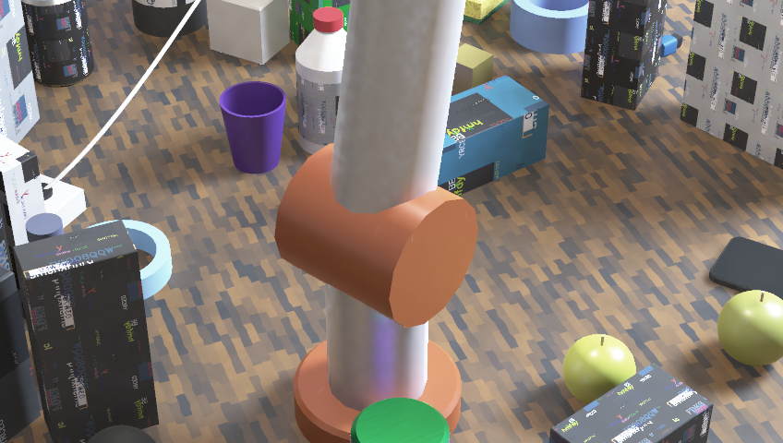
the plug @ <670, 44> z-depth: 5.8 feet.
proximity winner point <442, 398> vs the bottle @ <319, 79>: Point <442, 398>.
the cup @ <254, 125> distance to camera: 5.1 feet.
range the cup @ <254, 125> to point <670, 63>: 1.7 feet.
